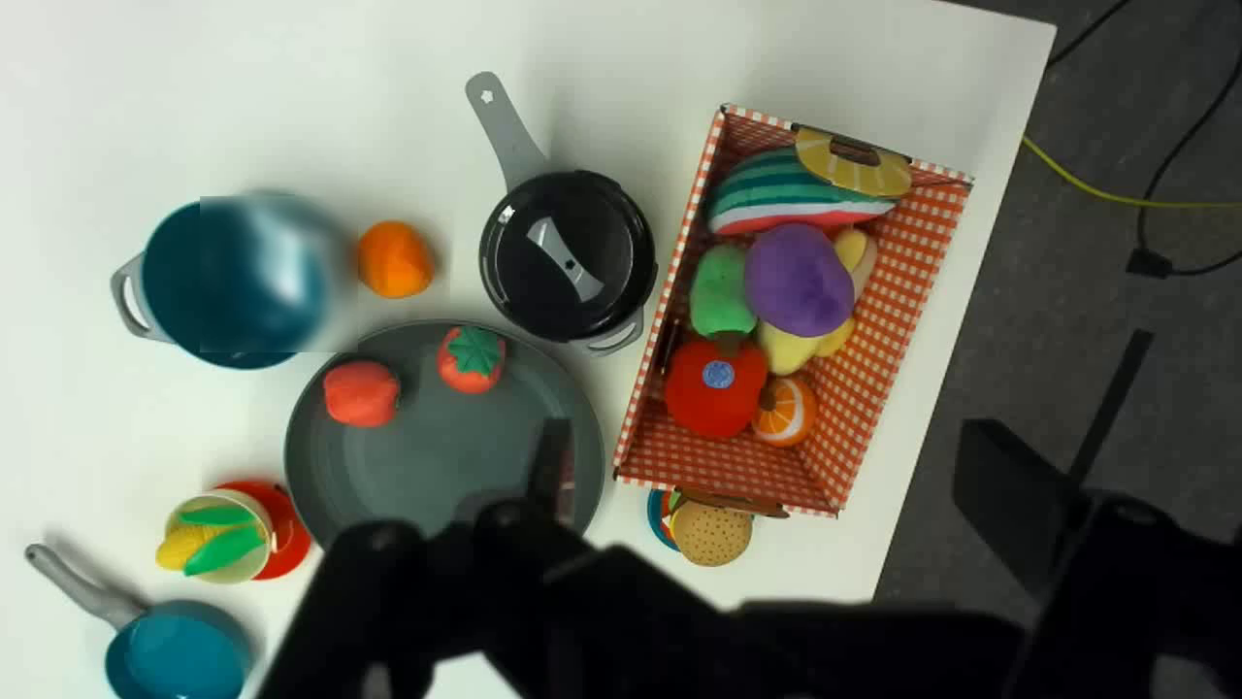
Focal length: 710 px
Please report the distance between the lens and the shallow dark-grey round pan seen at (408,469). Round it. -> 60 cm.
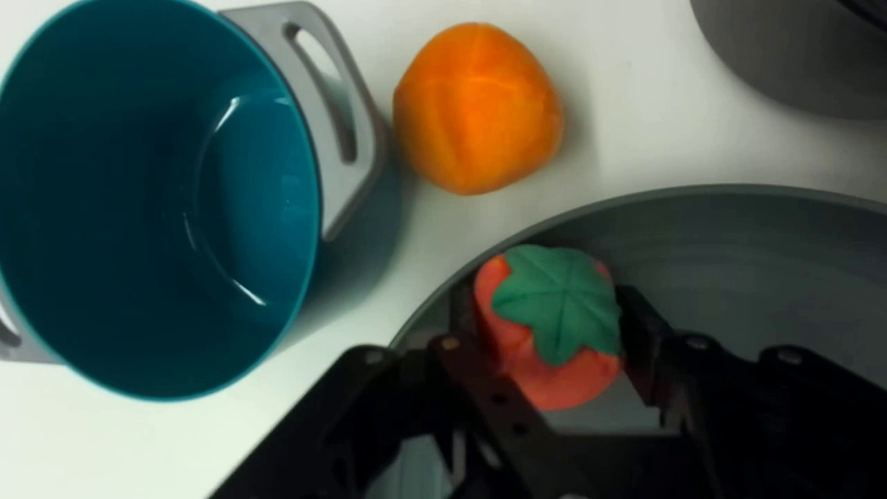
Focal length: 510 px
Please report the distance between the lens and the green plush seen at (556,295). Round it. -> 14 cm.
